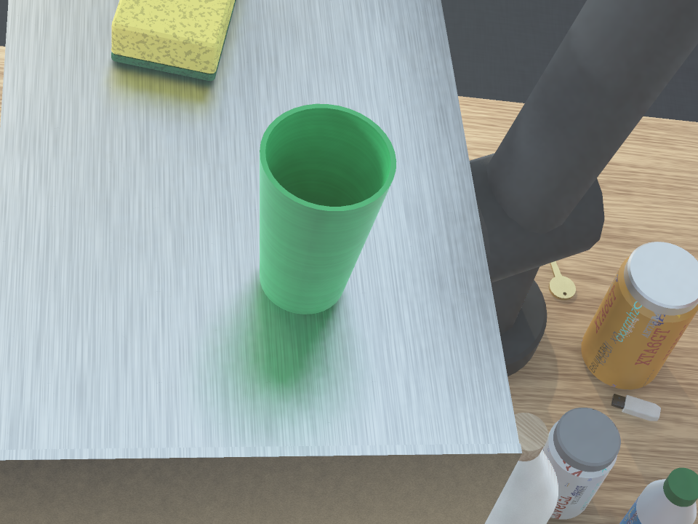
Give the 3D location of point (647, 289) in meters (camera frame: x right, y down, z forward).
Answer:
(0.270, 0.025, 1.272)

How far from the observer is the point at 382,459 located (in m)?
0.780

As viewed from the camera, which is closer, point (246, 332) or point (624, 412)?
point (246, 332)

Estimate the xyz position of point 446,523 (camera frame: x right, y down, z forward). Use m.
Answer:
(0.060, 0.160, 0.860)

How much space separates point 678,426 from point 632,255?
192mm

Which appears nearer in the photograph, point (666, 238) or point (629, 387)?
point (629, 387)

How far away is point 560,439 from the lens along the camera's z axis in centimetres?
121.2

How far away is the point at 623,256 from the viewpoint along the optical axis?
4.857 ft

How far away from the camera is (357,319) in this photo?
2.708 feet

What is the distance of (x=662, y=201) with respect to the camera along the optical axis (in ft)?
5.029

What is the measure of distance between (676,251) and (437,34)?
437mm

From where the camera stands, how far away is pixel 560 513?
4.184 ft

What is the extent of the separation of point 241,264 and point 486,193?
40.3 cm

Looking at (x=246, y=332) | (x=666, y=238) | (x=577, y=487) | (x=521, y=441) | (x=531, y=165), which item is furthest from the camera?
(x=666, y=238)

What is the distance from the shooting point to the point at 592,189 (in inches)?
48.12

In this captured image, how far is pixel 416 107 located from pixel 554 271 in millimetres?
560

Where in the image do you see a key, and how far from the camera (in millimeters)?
[560, 284], 1442 millimeters

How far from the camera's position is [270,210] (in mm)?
750

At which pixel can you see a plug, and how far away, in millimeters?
[637, 407], 1362 millimeters
